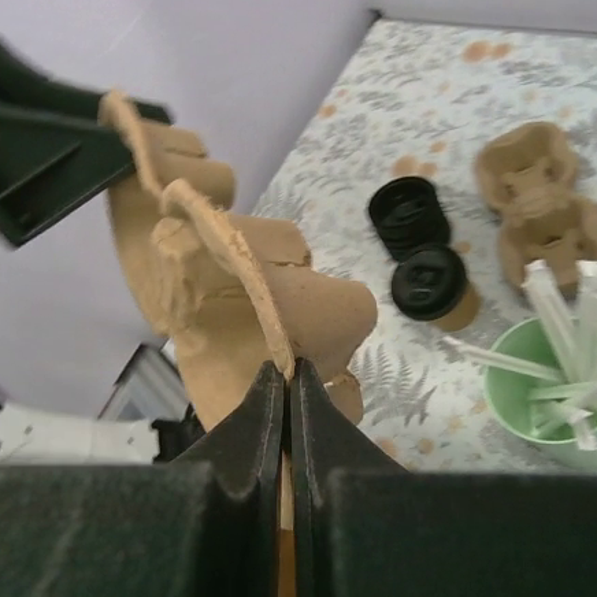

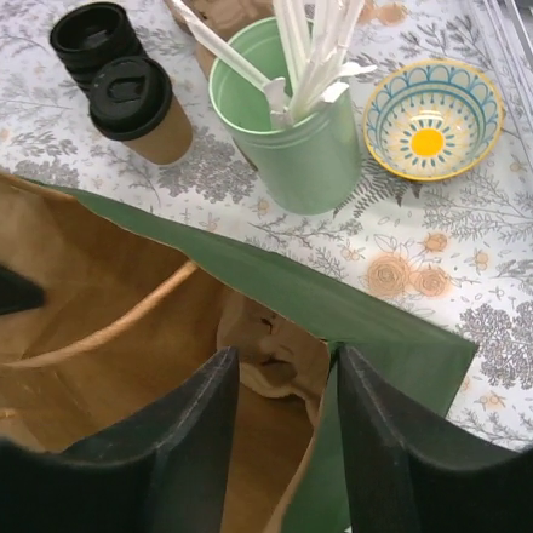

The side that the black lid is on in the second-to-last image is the right.
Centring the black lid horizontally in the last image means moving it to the right.
